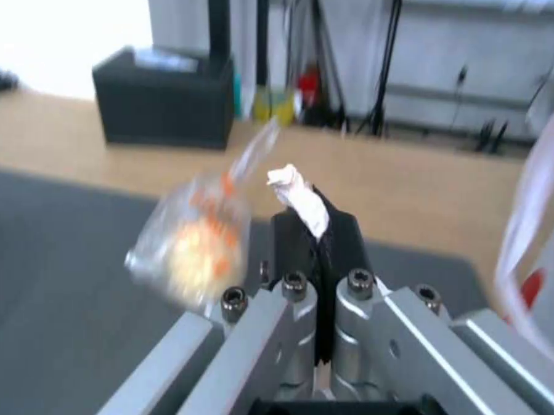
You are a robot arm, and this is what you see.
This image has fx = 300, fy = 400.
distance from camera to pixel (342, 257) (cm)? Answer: 10.5 centimeters
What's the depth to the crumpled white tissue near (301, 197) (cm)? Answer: 12.3 centimeters
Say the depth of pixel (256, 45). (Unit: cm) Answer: 130.3 centimeters
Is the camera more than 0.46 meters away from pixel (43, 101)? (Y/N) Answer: Y
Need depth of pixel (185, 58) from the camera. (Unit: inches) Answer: 20.1 inches
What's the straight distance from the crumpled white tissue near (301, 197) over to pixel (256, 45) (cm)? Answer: 129.6 centimeters
